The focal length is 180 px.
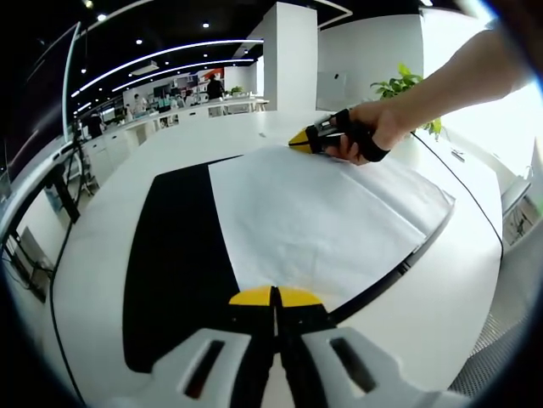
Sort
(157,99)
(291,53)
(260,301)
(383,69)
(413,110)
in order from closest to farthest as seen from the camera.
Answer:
(260,301)
(413,110)
(383,69)
(291,53)
(157,99)

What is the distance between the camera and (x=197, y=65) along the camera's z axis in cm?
443.3

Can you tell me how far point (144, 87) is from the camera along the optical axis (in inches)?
143.32

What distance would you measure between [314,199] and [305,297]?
0.135 metres

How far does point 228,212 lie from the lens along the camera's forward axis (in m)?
0.196

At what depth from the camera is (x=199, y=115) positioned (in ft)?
6.320

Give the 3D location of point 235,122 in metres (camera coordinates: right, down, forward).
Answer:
(-0.156, -0.331, 0.664)

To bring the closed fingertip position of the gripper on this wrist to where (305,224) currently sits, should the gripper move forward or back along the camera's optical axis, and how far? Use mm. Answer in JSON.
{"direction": "forward", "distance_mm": 60}

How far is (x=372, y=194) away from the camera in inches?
8.24

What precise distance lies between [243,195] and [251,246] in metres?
0.084

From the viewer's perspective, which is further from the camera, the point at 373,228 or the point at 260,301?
the point at 373,228

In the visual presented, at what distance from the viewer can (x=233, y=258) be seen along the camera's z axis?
0.474 feet

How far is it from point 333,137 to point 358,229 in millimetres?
175

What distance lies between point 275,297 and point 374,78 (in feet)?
10.284

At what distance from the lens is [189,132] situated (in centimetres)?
59.9

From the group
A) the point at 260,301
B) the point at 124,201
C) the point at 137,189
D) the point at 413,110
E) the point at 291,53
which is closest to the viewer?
the point at 260,301

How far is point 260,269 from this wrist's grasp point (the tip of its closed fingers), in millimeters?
25

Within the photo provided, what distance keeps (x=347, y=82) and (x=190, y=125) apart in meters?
2.970

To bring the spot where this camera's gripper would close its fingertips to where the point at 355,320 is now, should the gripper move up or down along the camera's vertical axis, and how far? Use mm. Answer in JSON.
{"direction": "down", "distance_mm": 23}

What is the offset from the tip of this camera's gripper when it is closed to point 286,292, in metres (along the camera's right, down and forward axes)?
(0.004, -0.006, -0.019)

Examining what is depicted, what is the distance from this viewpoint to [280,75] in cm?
223.7

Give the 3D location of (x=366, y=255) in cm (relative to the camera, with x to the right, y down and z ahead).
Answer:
(8.2, 4.6, 13.9)

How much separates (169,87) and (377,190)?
580.9 centimetres

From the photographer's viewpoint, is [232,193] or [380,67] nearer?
[232,193]

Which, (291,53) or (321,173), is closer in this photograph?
(321,173)

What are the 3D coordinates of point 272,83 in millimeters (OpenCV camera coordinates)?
(-17, -1936, 2413)

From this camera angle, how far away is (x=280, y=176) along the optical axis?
0.843 ft
